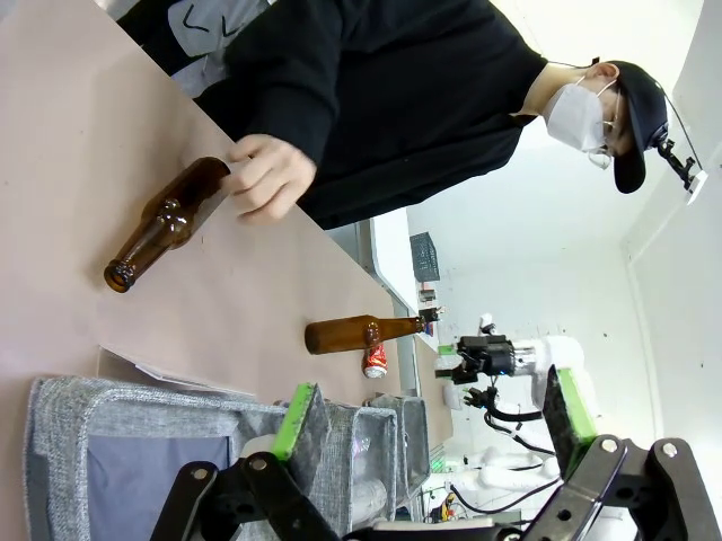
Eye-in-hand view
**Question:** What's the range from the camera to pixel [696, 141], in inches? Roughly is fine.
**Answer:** 71in.

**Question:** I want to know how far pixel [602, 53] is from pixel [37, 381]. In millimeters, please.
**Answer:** 2534mm.

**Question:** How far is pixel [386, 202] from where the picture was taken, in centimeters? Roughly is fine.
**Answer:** 79cm.

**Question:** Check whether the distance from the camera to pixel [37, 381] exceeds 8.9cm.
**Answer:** Yes.

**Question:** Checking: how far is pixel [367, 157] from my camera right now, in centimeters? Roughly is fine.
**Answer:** 67cm.

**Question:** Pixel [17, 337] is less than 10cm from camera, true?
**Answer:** No.

